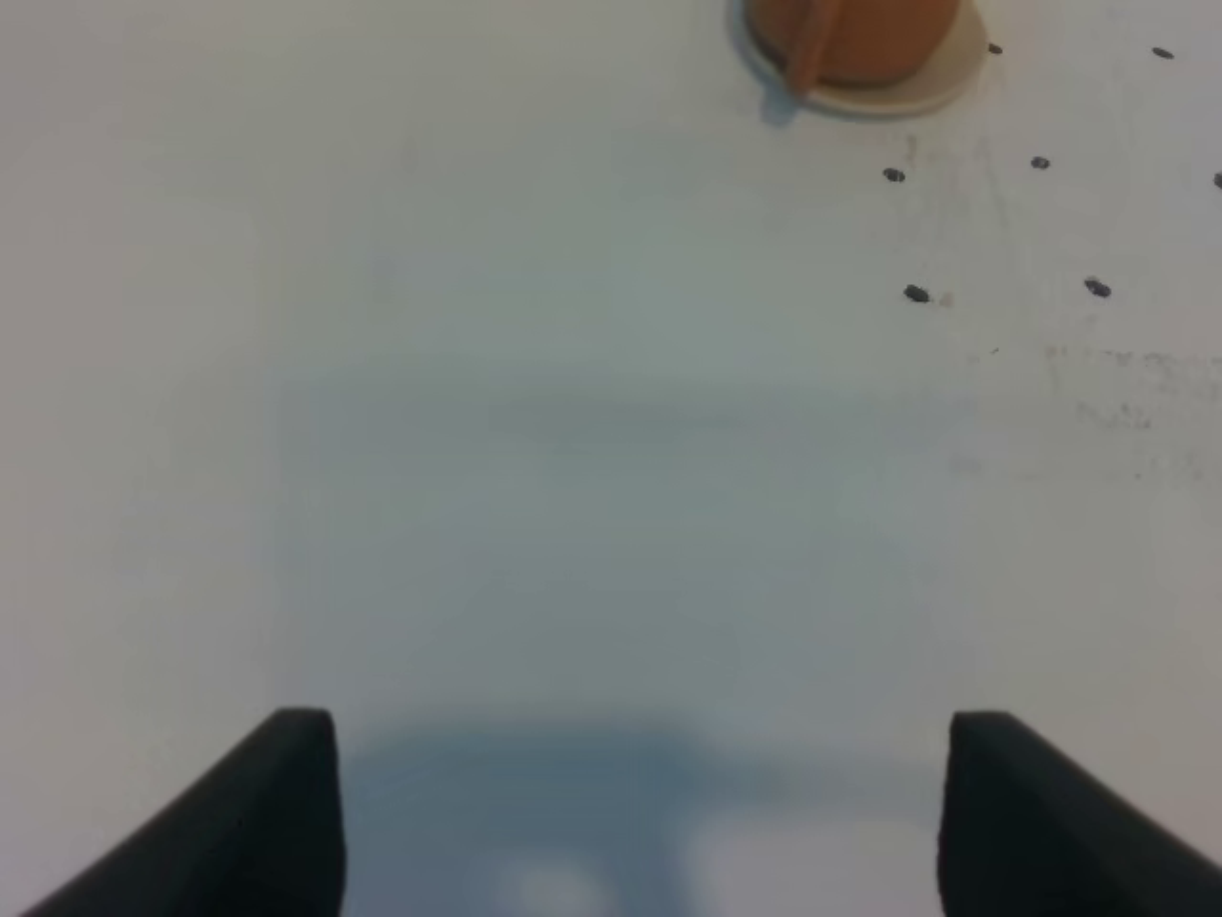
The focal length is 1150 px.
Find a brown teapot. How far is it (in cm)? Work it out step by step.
Pixel: (842, 42)
Edges: (760, 47), (936, 47)
Apparent span = 936 - 760 = 176 px
Real span ~ 7.2 cm
Distance from the camera = focal length * real span / apparent span = 1150 * 7.2 / 176 = 47.0 cm
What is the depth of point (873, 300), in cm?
42.8
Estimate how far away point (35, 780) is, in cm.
31.5
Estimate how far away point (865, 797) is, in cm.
32.9
